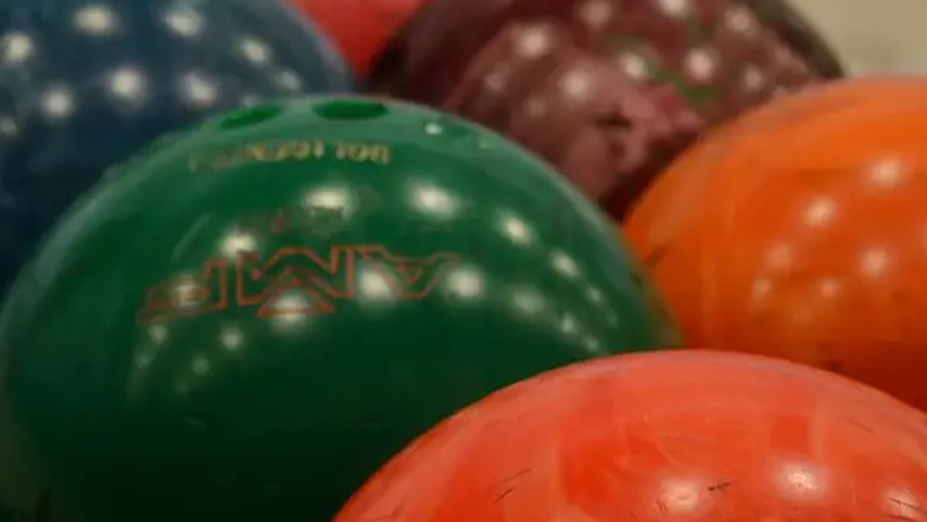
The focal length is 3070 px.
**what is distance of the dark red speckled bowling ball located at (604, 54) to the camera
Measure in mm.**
1264 millimeters

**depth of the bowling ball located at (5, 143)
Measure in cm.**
116.5 centimeters

